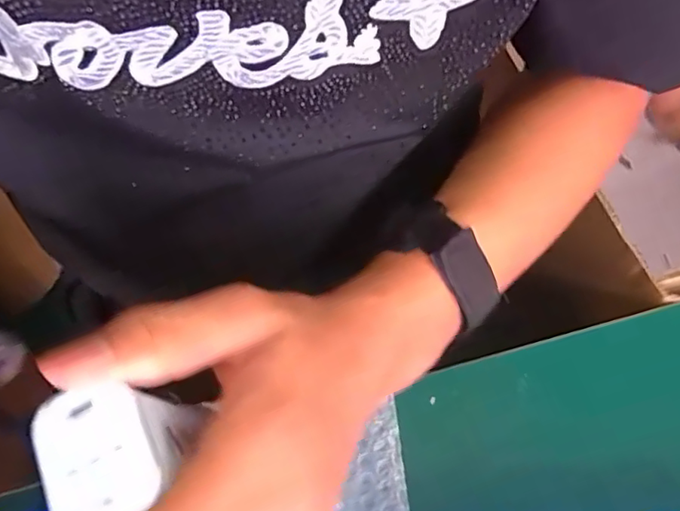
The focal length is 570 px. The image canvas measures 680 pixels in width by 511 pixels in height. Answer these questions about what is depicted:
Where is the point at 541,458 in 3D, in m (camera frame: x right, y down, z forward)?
(0.259, 0.260, 0.680)

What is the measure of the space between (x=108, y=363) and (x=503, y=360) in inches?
25.42

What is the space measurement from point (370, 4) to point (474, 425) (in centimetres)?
65.2

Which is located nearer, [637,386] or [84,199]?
[84,199]

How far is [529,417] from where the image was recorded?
0.701 m

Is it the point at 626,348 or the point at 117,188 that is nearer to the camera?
the point at 117,188

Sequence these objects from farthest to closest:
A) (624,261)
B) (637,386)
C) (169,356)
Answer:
(637,386), (624,261), (169,356)

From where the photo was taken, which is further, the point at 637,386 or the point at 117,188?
the point at 637,386

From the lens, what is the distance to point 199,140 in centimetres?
25.5

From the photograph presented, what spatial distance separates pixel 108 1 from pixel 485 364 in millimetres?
661

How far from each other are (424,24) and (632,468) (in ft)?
1.903

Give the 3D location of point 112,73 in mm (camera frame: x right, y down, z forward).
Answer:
(-79, -63, 222)

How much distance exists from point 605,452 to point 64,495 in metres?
0.627

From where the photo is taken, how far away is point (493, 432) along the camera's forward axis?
72.9cm

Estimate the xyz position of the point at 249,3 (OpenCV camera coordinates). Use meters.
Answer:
(-0.027, -0.078, 0.193)

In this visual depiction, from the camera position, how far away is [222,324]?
0.613ft

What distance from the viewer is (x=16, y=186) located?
0.999 feet

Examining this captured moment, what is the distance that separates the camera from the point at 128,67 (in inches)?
8.67

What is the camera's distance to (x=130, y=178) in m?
0.287

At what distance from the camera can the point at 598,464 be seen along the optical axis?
62.6 cm

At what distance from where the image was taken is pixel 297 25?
0.202 meters

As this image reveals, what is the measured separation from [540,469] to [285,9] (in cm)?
65.6

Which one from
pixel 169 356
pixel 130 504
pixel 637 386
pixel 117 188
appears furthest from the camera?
pixel 637 386
